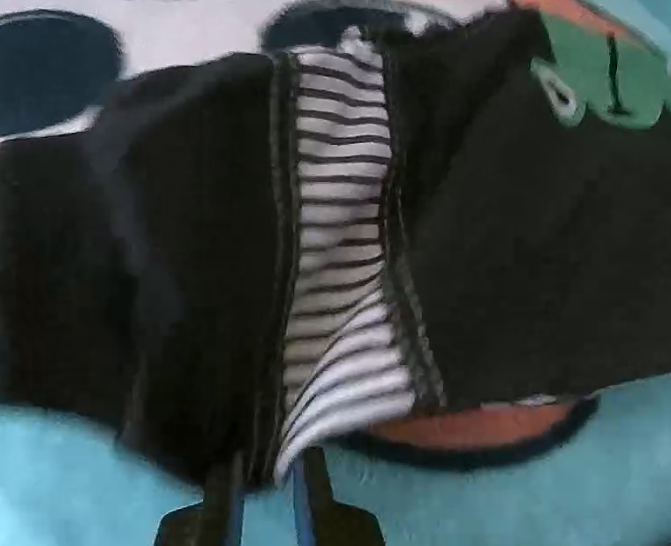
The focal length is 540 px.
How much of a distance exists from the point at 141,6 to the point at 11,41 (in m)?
0.064

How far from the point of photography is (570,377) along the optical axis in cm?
14.5

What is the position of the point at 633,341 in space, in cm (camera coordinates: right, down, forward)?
(9.5, 1.9, 15.3)

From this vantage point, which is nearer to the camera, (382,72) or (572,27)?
(382,72)

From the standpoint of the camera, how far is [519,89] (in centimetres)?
19.3

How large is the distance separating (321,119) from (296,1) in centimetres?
12.3

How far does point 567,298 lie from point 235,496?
0.365 feet

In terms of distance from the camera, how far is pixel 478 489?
15.2 centimetres

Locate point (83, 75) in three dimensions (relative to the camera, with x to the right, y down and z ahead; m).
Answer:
(-0.103, -0.085, 0.200)

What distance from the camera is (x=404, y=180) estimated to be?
0.156 meters

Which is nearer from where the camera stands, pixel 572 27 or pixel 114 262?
pixel 114 262

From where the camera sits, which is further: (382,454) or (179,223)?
(382,454)

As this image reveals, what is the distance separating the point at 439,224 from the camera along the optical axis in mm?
151

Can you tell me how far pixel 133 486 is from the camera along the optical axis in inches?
5.43

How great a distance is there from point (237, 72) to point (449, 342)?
9.0 cm

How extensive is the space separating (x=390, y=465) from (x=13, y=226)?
12.3cm

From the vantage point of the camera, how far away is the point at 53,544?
0.126m

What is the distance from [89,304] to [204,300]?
0.093ft

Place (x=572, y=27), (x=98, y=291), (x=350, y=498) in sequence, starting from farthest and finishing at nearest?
(x=572, y=27) → (x=350, y=498) → (x=98, y=291)

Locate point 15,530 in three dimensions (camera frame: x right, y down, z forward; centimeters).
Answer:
(-9.2, 7.5, 12.5)

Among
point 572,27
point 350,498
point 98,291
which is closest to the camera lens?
point 98,291

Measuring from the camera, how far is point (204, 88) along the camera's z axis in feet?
0.433

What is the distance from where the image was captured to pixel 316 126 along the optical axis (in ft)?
0.479
